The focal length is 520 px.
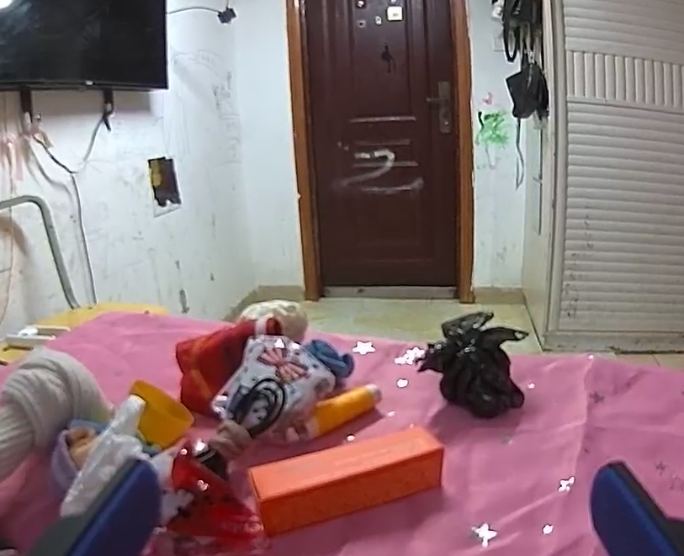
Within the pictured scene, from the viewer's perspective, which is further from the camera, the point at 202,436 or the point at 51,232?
the point at 51,232

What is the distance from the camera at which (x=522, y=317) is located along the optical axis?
2.415 m

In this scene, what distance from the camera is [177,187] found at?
80.66 inches

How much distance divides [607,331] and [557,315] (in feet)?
0.795

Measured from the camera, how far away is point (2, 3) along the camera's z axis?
3.090 feet

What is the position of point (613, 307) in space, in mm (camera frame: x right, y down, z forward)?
(1123, 104, 1940)

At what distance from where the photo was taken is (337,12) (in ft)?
8.099

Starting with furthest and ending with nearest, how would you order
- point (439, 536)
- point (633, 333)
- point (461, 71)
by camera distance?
point (461, 71), point (633, 333), point (439, 536)

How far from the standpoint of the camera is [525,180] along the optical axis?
2321mm

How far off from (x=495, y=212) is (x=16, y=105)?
2.165m

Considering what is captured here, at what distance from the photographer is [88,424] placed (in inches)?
9.22

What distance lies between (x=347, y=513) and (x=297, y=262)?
2.638 m

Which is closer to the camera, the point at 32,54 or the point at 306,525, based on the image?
the point at 306,525

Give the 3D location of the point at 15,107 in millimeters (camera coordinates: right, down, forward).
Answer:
(-868, -471, 1127)

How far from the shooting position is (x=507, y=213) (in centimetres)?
252.1

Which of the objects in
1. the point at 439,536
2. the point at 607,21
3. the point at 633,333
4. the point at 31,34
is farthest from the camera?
the point at 633,333

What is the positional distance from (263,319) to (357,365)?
0.082 m

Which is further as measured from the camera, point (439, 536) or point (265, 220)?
point (265, 220)

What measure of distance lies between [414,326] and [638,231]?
1.104 metres

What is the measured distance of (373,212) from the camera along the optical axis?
272.5 cm

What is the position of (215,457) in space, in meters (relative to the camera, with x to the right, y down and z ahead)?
(-0.065, 0.089, 0.246)

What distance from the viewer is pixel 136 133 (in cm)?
173.6

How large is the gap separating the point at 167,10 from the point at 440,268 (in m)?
1.856
